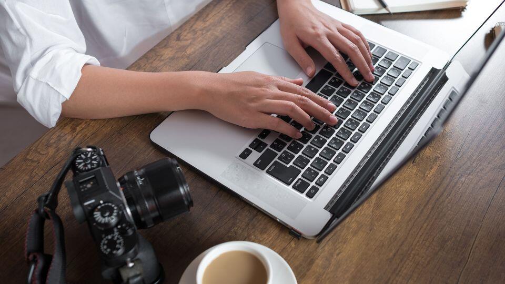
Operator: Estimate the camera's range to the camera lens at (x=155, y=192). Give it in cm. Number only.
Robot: 74.2
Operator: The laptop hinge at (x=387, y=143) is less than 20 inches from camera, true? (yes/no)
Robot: No
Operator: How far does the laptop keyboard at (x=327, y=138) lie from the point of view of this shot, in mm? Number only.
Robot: 876
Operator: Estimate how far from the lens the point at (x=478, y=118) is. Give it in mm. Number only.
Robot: 912
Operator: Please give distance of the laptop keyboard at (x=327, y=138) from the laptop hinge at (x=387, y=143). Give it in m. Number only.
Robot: 0.080
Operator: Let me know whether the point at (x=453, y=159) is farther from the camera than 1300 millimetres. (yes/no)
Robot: No
